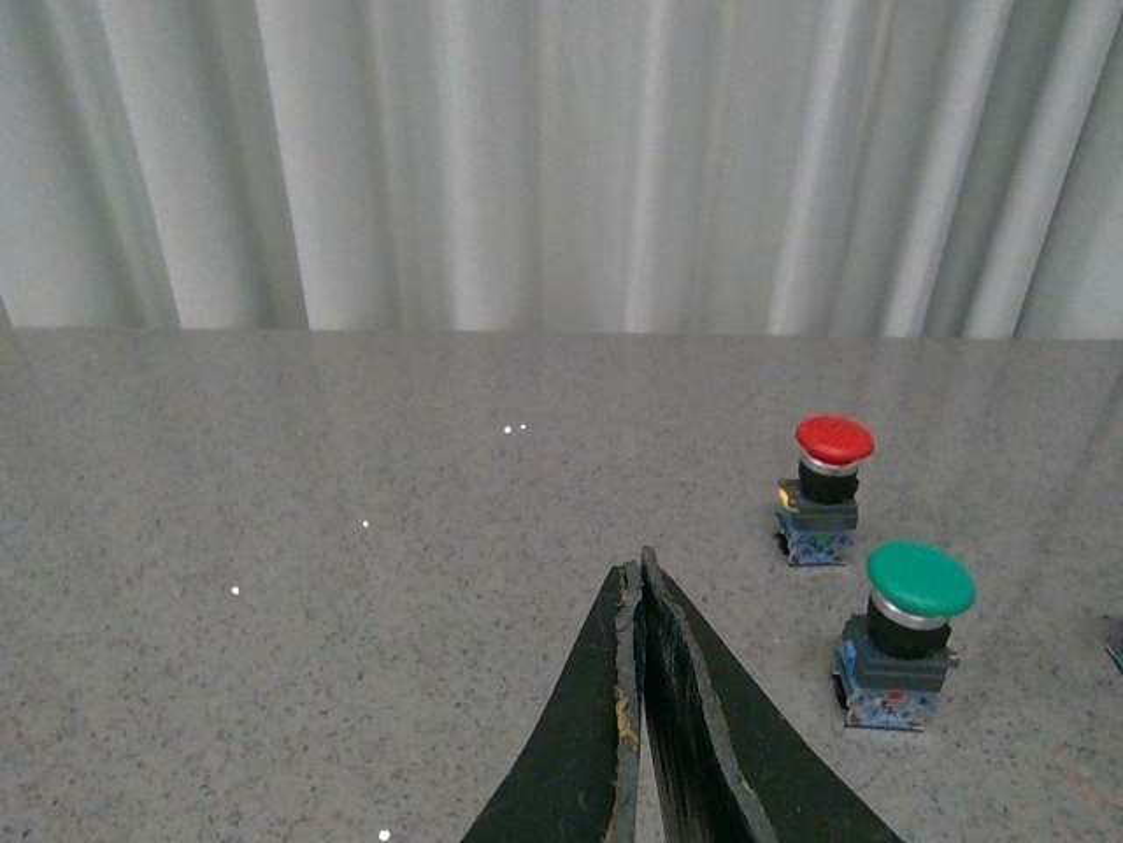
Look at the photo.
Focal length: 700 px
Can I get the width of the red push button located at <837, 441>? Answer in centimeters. 3.7 centimetres
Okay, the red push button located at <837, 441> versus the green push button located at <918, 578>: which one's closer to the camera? The green push button
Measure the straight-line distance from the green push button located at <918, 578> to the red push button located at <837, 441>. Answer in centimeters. 9.9 centimetres
